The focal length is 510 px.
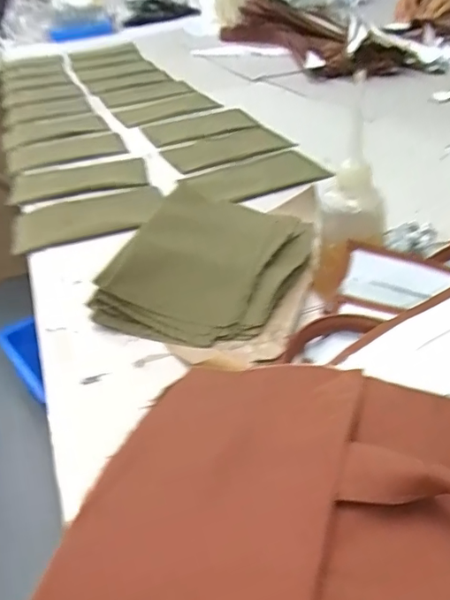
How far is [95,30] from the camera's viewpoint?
1.985 metres

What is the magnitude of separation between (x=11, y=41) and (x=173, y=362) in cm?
225.5

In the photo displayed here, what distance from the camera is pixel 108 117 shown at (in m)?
1.076

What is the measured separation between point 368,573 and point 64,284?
0.413 m

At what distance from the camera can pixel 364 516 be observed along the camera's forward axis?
9.99 inches

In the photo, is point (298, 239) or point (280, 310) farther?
point (298, 239)

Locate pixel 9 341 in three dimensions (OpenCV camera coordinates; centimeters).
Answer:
(-64.4, 12.6, 155.3)

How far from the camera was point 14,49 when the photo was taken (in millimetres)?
2190

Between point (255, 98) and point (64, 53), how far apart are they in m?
1.043

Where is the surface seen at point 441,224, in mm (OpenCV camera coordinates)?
(233, -81, 544)

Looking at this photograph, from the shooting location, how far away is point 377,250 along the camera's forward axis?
0.432 meters

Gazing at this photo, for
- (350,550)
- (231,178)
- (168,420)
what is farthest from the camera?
(231,178)

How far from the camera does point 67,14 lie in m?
1.953

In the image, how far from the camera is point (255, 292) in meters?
0.466

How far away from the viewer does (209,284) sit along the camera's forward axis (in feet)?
1.510

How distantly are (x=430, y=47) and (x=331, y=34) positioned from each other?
0.404 meters

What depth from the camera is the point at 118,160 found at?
0.840 meters

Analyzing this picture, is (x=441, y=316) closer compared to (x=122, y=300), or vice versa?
(x=441, y=316)

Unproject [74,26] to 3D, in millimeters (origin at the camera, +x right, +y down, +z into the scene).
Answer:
(-571, -1042, 2037)

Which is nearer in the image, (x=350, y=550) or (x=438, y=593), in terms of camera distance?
(x=438, y=593)

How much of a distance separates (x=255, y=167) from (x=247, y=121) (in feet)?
0.759

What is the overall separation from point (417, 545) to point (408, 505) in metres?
0.020

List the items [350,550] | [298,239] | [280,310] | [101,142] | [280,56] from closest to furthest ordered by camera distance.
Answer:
[350,550] → [280,310] → [298,239] → [101,142] → [280,56]
